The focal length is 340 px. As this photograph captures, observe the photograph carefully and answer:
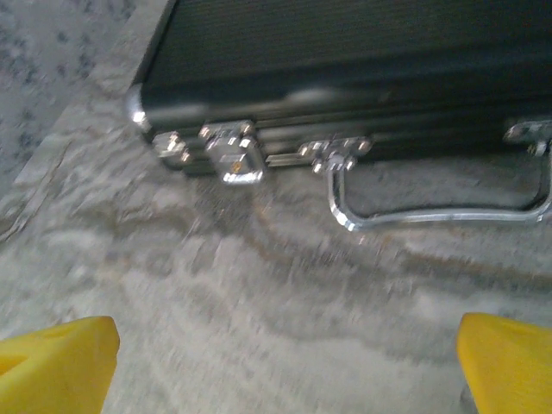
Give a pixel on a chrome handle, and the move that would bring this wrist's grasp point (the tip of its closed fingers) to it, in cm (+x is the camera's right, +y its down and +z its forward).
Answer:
(440, 211), offset (7.4, -3.3, 6.6)

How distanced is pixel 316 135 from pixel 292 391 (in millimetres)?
113

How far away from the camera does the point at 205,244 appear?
0.187 metres

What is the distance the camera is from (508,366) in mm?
73

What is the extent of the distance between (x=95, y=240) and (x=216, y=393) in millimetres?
120

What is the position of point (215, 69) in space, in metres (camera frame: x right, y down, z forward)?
(-0.031, -0.065, 0.160)

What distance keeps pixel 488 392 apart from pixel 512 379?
0.038ft

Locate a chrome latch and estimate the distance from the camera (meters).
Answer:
(233, 159), 0.175 meters

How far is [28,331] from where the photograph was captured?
0.180m

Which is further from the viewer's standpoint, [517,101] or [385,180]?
[385,180]

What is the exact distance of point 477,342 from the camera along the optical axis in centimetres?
8.4

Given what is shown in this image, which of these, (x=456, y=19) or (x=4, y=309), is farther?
(x=4, y=309)

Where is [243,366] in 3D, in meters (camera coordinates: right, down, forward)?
(-0.016, 0.071, 0.149)

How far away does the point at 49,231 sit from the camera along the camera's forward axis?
0.709 ft

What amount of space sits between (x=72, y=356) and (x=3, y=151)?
0.285 m

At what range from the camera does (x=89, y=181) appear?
0.233m

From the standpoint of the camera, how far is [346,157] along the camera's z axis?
16.4cm

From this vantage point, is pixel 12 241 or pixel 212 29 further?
pixel 12 241

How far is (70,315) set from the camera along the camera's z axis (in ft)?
0.592
